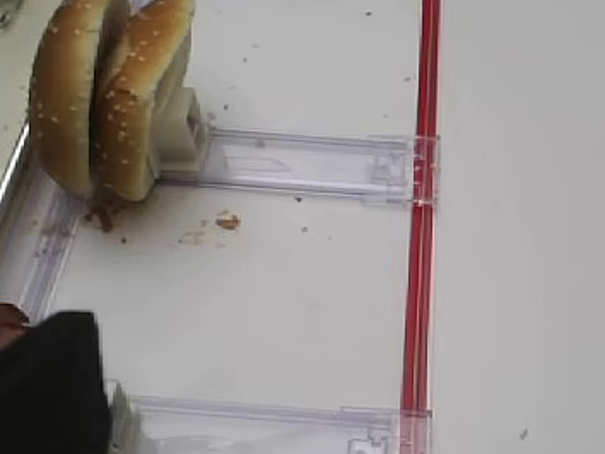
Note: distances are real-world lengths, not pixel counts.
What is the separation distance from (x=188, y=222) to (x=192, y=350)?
0.06 metres

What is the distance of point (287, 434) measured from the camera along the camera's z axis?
34.0 centimetres

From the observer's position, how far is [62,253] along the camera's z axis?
1.271 feet

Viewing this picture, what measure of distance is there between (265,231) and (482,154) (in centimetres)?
11.4

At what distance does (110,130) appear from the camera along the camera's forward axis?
1.104 ft

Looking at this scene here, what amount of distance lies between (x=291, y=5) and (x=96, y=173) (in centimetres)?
16.8

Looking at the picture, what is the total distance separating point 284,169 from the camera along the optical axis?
40.6cm

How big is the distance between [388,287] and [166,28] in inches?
5.74

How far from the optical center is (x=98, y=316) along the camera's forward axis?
0.37 meters

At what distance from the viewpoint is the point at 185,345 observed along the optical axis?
362mm

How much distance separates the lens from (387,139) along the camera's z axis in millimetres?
413

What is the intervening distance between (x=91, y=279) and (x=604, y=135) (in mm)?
255

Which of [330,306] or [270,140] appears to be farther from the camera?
[270,140]

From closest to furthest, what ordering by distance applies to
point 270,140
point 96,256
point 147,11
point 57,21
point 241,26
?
1. point 57,21
2. point 147,11
3. point 96,256
4. point 270,140
5. point 241,26

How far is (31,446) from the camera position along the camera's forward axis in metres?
0.10

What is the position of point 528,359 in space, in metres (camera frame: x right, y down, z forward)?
(0.095, 0.056, 0.351)

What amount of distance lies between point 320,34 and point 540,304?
19.2 centimetres

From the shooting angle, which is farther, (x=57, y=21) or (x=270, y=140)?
(x=270, y=140)

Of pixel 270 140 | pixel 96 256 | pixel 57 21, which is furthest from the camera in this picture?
pixel 270 140

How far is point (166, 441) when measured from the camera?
13.44 inches

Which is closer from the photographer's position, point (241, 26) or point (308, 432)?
point (308, 432)

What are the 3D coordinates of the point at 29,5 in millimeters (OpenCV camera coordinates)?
(-149, -122, 469)

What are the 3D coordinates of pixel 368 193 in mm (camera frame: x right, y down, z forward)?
(31, -16, 397)
